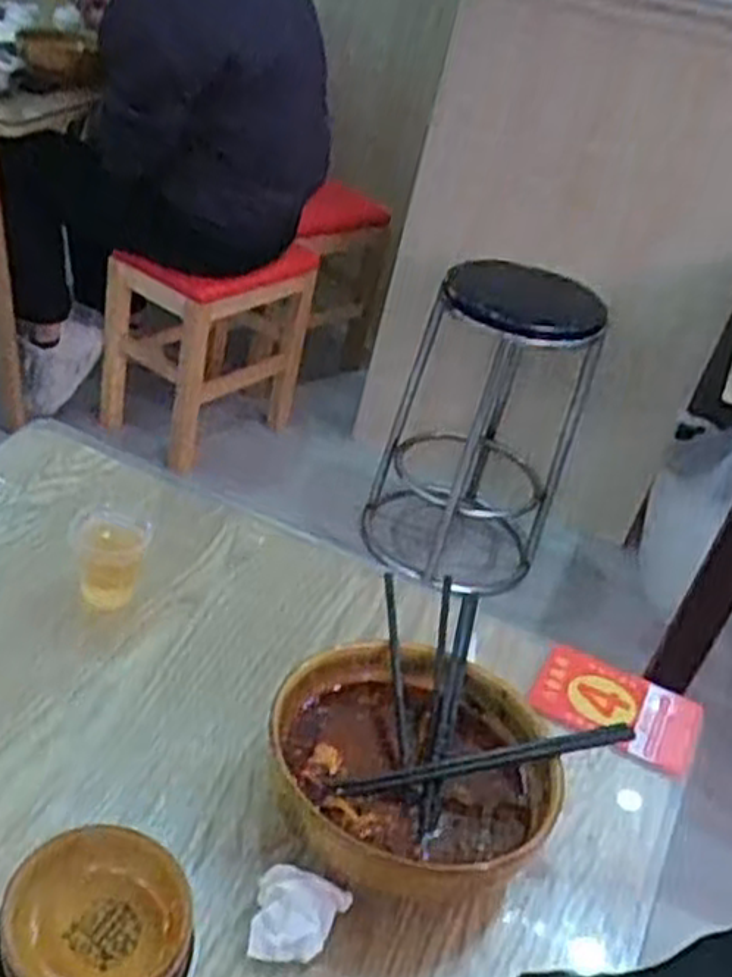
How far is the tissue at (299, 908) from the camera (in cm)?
64.7
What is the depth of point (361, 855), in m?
0.692
